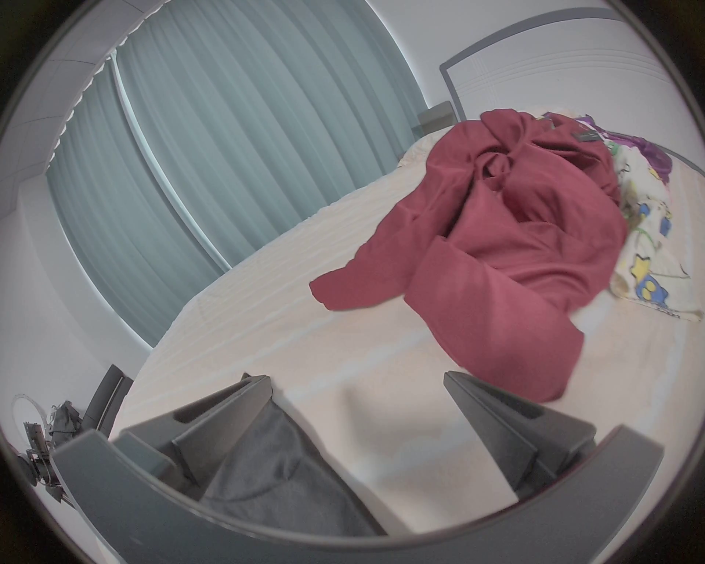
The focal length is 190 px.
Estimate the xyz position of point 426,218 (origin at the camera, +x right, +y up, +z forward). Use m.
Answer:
(0.062, 0.053, 0.147)

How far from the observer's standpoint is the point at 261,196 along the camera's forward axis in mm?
1091

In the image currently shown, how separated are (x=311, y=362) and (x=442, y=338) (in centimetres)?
12.2

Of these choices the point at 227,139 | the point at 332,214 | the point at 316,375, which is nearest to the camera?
the point at 316,375

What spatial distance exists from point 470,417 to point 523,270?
0.084 m

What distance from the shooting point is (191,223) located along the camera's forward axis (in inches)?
40.97

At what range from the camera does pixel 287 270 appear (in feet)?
1.378

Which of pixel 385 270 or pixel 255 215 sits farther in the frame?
pixel 255 215

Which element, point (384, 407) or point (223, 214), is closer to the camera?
point (384, 407)

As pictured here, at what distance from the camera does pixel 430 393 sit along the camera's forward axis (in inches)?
4.10

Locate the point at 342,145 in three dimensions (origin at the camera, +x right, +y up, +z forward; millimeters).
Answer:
(-56, 853, 1037)

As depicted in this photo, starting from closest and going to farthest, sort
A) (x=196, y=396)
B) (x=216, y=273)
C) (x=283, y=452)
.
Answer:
(x=283, y=452)
(x=196, y=396)
(x=216, y=273)

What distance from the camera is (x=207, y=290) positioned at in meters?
0.875

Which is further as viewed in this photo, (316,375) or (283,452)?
(316,375)

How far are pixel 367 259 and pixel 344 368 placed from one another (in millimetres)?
95

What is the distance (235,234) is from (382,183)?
41.13 inches

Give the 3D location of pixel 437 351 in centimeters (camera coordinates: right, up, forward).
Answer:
(6.1, -4.9, 12.3)

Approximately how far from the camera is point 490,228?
11.2 cm

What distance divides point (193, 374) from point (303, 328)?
0.266 m

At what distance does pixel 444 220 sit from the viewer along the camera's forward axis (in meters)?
0.141

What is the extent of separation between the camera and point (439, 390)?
0.103 metres

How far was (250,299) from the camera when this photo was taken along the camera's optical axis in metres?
0.398
